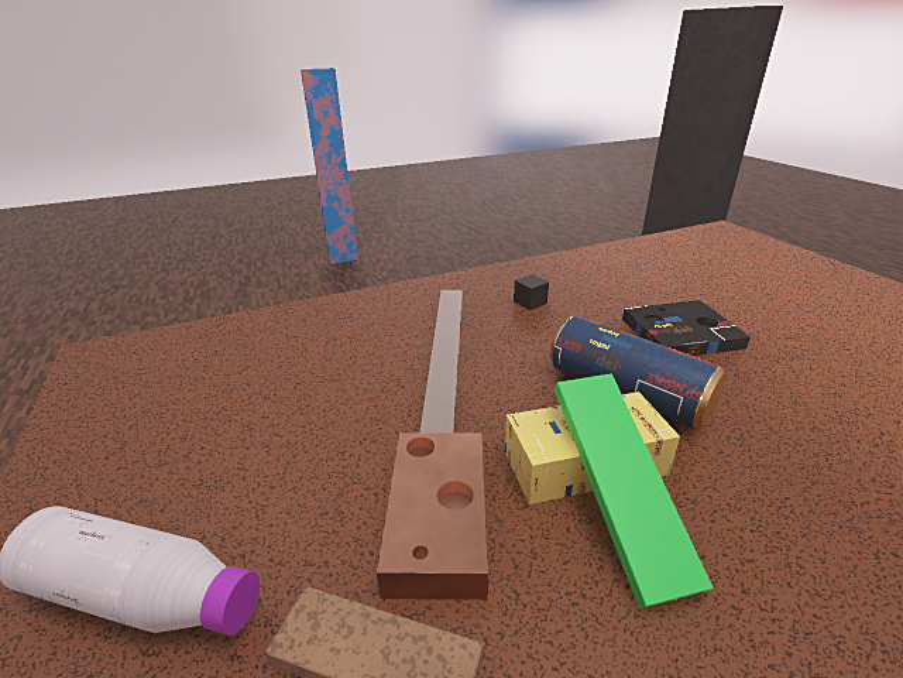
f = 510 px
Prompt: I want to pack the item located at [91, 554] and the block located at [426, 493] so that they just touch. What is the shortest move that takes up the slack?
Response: Approx. 6.4 cm.

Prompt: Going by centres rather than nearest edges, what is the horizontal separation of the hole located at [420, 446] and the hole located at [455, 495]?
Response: Approx. 5.0 cm.

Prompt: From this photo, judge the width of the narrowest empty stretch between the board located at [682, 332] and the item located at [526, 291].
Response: Approx. 8.6 cm.

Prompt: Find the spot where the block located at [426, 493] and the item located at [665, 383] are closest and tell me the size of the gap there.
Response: Approx. 11.9 cm.

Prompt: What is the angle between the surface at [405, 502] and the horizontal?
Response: Approx. 0°.

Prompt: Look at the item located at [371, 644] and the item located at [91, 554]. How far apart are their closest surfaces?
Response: Approx. 2.0 cm.

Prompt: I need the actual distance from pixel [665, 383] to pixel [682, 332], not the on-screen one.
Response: Approx. 13.8 cm.

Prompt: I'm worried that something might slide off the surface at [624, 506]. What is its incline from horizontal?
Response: Approx. 24°.

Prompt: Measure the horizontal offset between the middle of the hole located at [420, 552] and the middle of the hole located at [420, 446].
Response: Approx. 8.5 cm.

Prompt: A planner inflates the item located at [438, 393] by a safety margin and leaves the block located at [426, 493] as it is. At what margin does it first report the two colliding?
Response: Approx. 0.8 cm.

